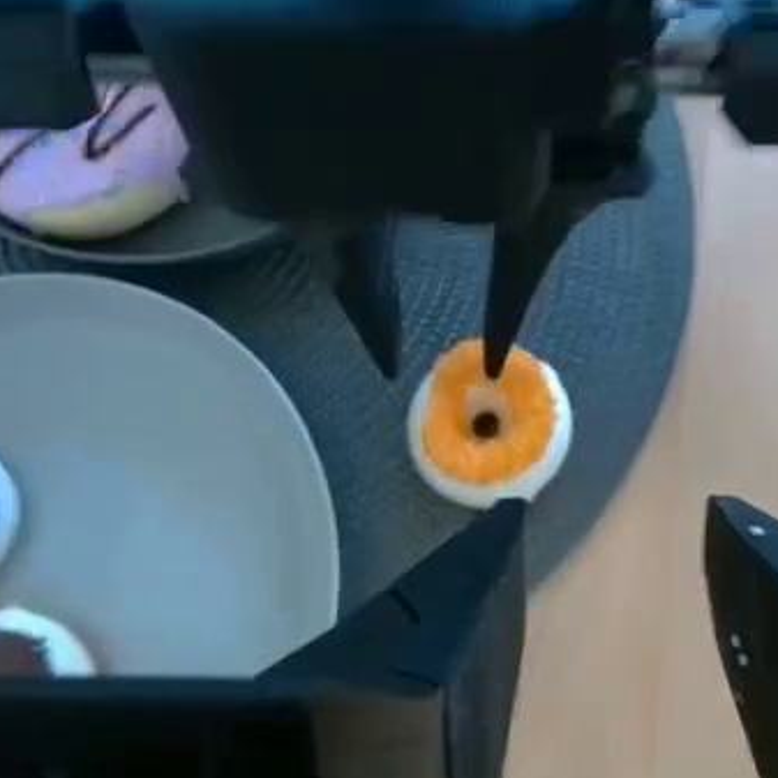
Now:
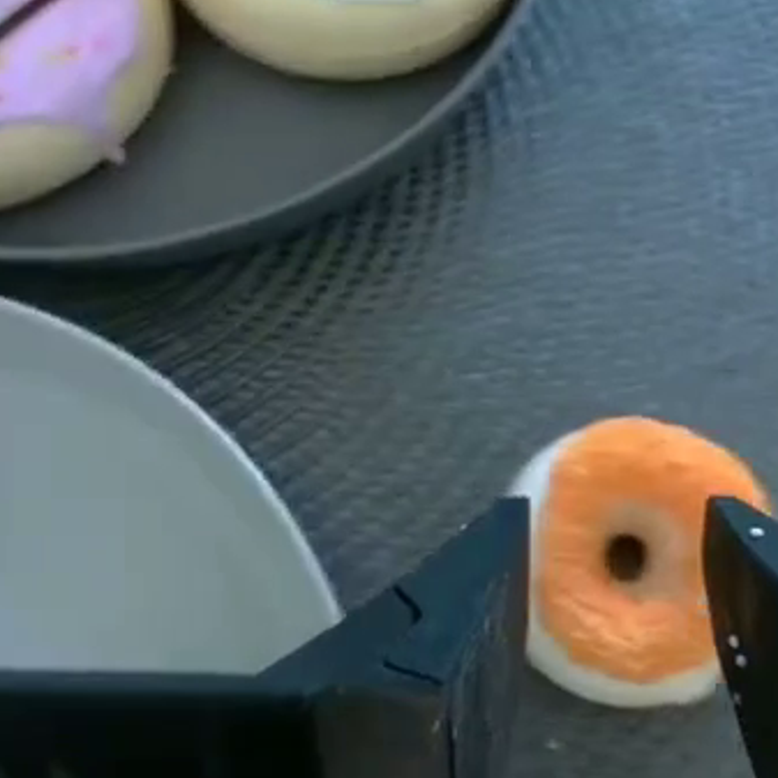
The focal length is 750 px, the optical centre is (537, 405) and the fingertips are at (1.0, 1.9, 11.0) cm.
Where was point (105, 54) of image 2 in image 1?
[175, 143]
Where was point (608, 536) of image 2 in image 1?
[473, 413]
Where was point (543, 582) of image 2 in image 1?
[426, 433]
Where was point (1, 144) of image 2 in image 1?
[125, 196]
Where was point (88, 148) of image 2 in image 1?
[171, 196]
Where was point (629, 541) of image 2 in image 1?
[488, 416]
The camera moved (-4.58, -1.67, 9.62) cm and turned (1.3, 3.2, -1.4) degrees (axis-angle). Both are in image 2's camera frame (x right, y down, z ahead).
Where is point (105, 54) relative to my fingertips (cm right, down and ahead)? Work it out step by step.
Same point in image 1: (175, 143)
Lens distortion: small
Without the rotation = (175, 143) rotated by (-1.3, -3.2, 1.4) degrees = (132, 145)
Shift in y = 145 - 54 = 91 px
Pixels from centre = 145 - 405 = -260 px
Depth = (focal length * move down - pixels from centre * move ahead) / shift = (750 * (-1.67) - (-260) * 9.62) / 91 = (-1252.5 - (-2501.2)) / 91 = 1248.7 / 91 = 13.7 cm
Right of the camera = (x - centre x) * depth / focal length = (105 - 537) * 13.7 / 750 = -7.9 cm
Down from the camera = (y - centre y) * depth / focal length = (54 - 405) * 13.7 / 750 = -6.4 cm
Offset = (right, down, depth) - fingertips = (-7.9, -6.4, 13.7) - (1.0, 1.9, 11.0) = (-8.9, -8.3, 2.7) cm
Would the fingertips close on that exact spot? no
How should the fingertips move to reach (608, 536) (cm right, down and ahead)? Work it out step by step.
Same point in image 1: (473, 413)
Lens distortion: small
Without the rotation = (473, 413) rotated by (-1.3, -3.2, 1.4) degrees = (430, 428)
Shift in x = 430 - 608 = -178 px
Pixels from centre = 430 - 537 = -107 px
Depth = (focal length * move right - pixels from centre * move ahead) / shift = (750 * (-4.58) - (-107) * 9.62) / (-178) = (-3435 - (-1029.34)) / (-178) = -2405.66 / (-178) = 13.5 cm
Right of the camera = (x - centre x) * depth / focal length = (608 - 537) * 13.5 / 750 = 1.3 cm
Down from the camera = (y - centre y) * depth / focal length = (536 - 405) * 13.5 / 750 = 2.4 cm
Offset = (right, down, depth) - fingertips = (1.3, 2.4, 13.5) - (1.0, 1.9, 11.0) = (0.3, 0.5, 2.5) cm
Would the fingertips close on that exact spot? no
